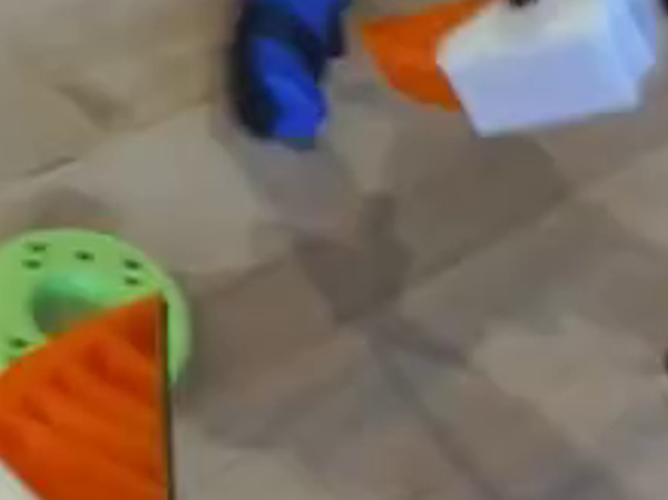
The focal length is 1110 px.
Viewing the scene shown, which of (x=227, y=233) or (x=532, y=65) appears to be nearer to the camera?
(x=532, y=65)

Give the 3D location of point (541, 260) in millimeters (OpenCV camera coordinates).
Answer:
(94, 5, 540)

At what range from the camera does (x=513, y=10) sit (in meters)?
0.356

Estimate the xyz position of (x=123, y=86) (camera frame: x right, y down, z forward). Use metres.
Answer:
(-0.103, -0.080, 0.535)

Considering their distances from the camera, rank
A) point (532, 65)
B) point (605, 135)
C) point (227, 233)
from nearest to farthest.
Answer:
1. point (532, 65)
2. point (227, 233)
3. point (605, 135)

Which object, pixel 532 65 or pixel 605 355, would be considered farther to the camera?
pixel 605 355

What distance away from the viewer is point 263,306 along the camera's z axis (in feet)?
1.544

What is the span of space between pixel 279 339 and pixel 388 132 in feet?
0.505

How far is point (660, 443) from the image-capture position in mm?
487

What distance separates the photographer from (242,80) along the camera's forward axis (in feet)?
1.779

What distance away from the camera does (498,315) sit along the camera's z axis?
0.508 m

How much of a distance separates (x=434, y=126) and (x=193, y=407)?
22.6cm

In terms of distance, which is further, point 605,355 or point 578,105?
point 605,355

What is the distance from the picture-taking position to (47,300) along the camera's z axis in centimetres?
42.6

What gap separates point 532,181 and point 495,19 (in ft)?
0.746

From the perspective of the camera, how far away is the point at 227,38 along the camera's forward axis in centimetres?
58.4

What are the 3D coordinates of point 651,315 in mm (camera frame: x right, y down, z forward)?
(142, 30, 537)

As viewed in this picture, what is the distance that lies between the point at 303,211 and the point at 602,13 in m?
0.205

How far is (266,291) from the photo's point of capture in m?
0.476

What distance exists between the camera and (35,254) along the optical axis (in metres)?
0.425

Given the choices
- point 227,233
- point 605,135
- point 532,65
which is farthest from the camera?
point 605,135

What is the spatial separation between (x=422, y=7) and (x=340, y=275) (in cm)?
22.5

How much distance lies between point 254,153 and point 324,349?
0.374 ft
